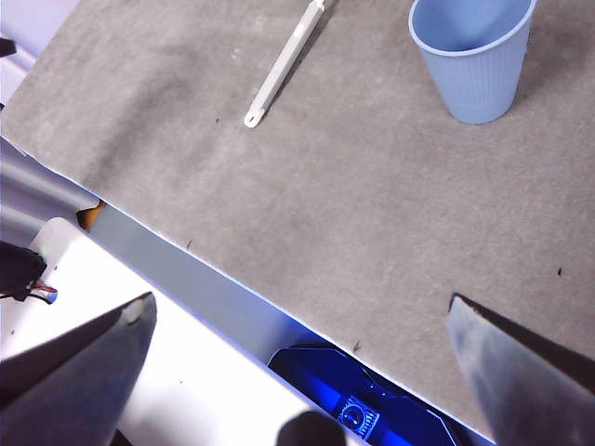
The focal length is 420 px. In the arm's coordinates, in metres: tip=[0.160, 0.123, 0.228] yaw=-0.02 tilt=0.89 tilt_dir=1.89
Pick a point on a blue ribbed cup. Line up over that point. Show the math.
Blue ribbed cup: pixel (471, 41)
Where the gripper would land: (411, 376)
Error right in the image ~ 0.084 m
Error up in the image ~ 0.258 m
Image right, in the arm's axes = (cos(yaw), sin(yaw)) = (cos(-0.02), sin(-0.02)) = (1.000, -0.020)
Image up, in the arm's axes = (-sin(yaw), cos(yaw)) = (0.020, 1.000)
Move = error right * image right + error up * image up = 0.084 * (1.000, -0.020) + 0.258 * (0.020, 1.000) = (0.089, 0.256) m
New position = tip + move = (0.160, 0.123) + (0.089, 0.256) = (0.249, 0.379) m
Distance to move = sqrt(0.089**2 + 0.256**2) = 0.271 m
Lined up to begin with (within 0.02 m)? 0.271 >= 0.02, so no
